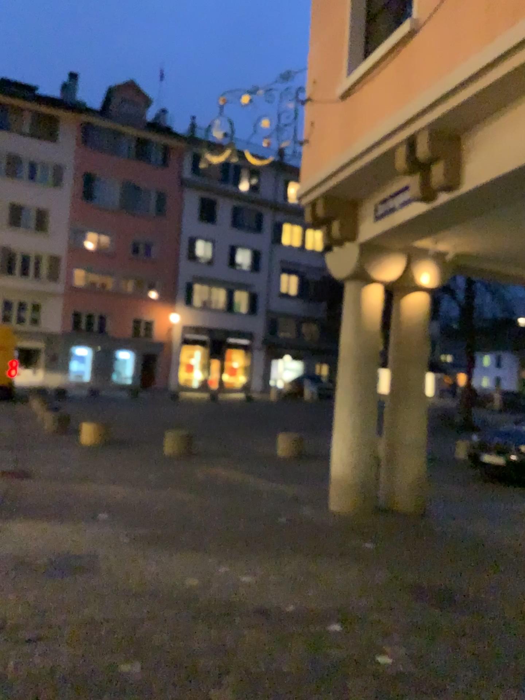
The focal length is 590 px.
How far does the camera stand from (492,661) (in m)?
3.00

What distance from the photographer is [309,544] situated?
4.89 meters

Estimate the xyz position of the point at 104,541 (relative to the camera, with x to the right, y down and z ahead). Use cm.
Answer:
(-127, 161, 477)

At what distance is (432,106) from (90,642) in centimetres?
426

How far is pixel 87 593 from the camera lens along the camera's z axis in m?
3.59

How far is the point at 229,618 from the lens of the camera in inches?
131

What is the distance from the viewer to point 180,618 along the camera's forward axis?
329 centimetres

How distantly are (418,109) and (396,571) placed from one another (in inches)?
141

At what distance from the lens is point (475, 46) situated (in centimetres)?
412

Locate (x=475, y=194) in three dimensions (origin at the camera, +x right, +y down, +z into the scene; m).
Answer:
(1.63, -1.13, 4.49)

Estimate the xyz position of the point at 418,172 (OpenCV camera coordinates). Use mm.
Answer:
(1324, -1435, 4984)

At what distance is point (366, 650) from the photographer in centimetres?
303

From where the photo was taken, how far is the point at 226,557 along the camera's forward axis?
176 inches

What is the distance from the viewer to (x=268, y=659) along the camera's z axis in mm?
2893
